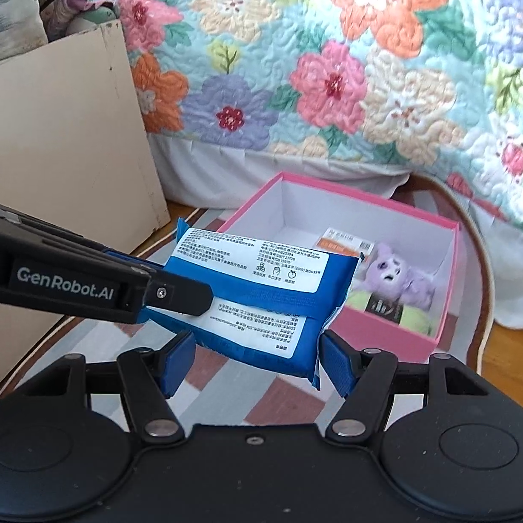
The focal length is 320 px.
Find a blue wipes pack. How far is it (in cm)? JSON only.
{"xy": [276, 295], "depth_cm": 14.9}
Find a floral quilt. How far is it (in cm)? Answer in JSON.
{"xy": [463, 76], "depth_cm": 26.1}
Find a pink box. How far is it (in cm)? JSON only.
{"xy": [293, 208], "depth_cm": 52.0}
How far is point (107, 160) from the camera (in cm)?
43.4
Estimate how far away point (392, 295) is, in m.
0.40
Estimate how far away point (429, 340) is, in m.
0.26
